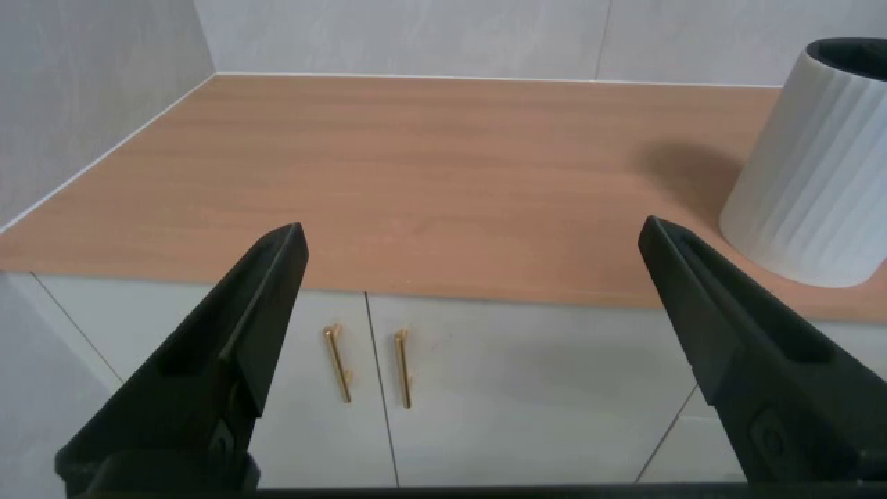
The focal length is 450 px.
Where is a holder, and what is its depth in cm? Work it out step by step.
Position in the image: (817, 160)
Endpoints: (803, 50), (803, 283)
Apparent span = 283 - 50 = 233 px
Actual span ≈ 22.1 cm
Depth = focal length × actual span / apparent span = 450 × 22.1 / 233 = 42.7 cm
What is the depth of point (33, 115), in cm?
56.2
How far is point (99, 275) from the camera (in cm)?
48.3
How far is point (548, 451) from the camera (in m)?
0.714
